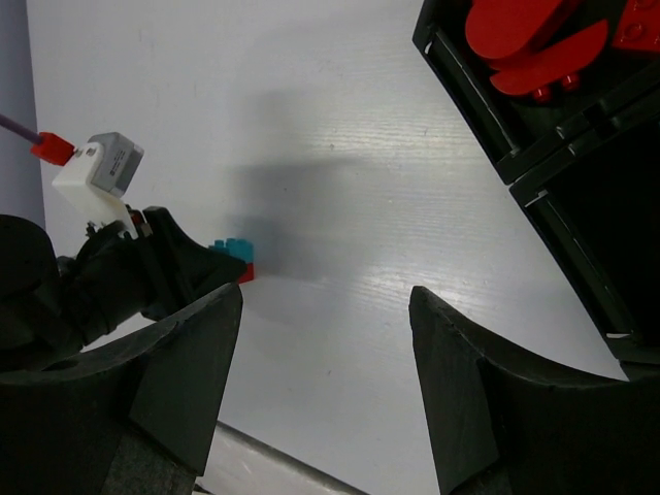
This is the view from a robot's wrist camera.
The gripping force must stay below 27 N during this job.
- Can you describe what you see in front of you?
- I'm looking down at a pale tabletop, with the dark jaws of my gripper at the bottom of the view. On the left, another black robotic gripper is next to a small blue and red piece. At the upper right there are black containers, one of them holding red toy-like pieces.
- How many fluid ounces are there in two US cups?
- There are 16 US fluid ounces in two US cups.
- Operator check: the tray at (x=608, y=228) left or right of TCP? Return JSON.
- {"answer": "right"}
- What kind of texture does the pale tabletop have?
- A faint wood-grain texture
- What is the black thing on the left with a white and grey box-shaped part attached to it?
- It looks like another robot's gripper with a camera or sensor mounted on it.
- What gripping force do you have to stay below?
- I have to stay below 27 N.
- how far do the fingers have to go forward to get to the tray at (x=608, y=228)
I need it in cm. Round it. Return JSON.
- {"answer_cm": 8}
